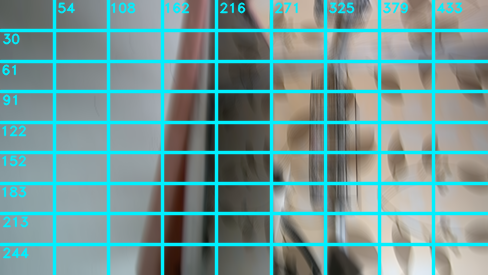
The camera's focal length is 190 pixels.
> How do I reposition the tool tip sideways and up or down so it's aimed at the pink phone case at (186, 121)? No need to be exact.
left by 0.02 m; up by 0.07 m
